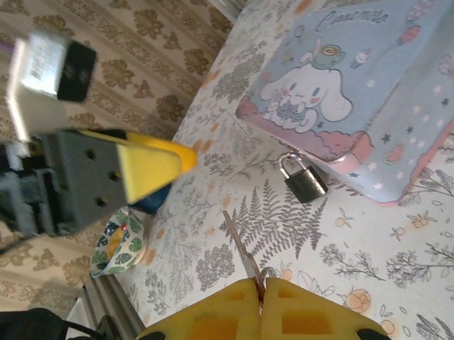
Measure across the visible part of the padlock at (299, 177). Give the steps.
Physical span ~ 3.0 cm
Endpoints: (287, 186), (313, 168)
Apparent span = sqrt((313 - 287)**2 + (186 - 168)**2) = 32 px
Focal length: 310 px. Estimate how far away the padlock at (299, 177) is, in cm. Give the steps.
Depth = focal length * physical span / apparent span = 310 * 3.0 / 32 = 29.1 cm
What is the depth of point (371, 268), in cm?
22.1
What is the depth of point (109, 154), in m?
0.178
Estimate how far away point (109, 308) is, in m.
0.519
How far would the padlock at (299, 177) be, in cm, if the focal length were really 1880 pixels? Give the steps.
Depth = focal length * physical span / apparent span = 1880 * 3.0 / 32 = 176.2 cm
